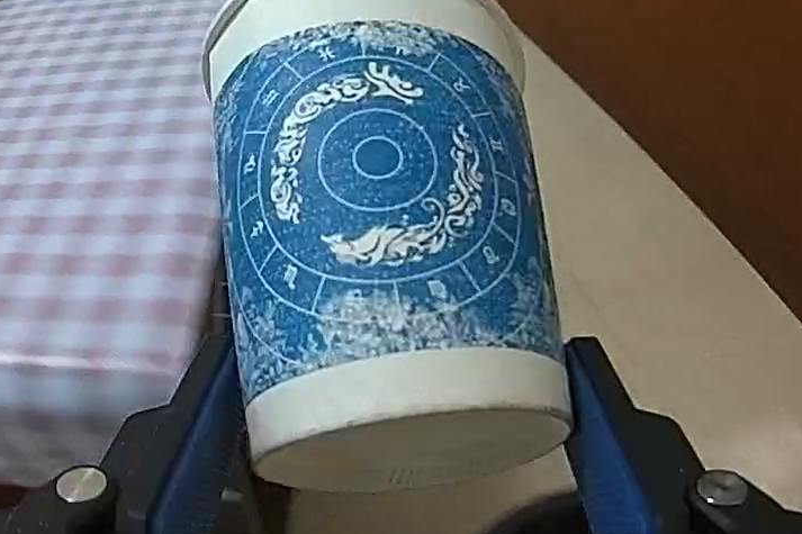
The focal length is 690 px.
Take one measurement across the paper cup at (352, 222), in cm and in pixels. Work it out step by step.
Real span ≈ 5.2 cm
Endpoints: (222, 241), (541, 197)
Span in pixels = √((541 − 222)² + (241 − 197)²) = 322 px
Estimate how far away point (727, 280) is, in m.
0.910
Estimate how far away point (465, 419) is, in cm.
8.8
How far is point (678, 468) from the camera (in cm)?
7.8
